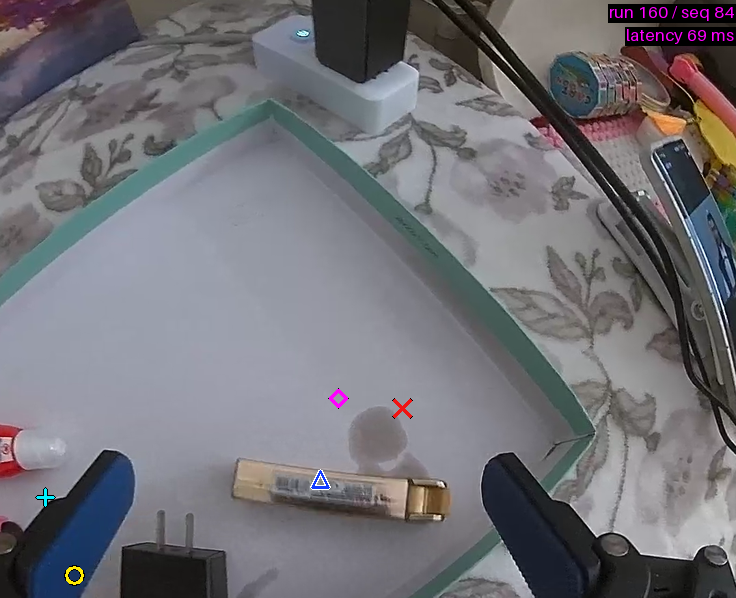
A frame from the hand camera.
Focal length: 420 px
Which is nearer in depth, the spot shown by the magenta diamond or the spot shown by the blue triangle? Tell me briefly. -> the spot shown by the blue triangle
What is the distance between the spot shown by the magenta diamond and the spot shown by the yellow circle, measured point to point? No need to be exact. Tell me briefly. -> Looks like 13 cm.
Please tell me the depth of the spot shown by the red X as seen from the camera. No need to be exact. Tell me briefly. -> 17 cm or so.
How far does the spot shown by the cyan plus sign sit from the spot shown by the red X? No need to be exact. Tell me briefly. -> About 18 cm, straight-line.
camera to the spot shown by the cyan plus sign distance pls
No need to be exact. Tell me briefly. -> Depth: 14 cm.
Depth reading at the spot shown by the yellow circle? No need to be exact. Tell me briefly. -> Depth: 6 cm.
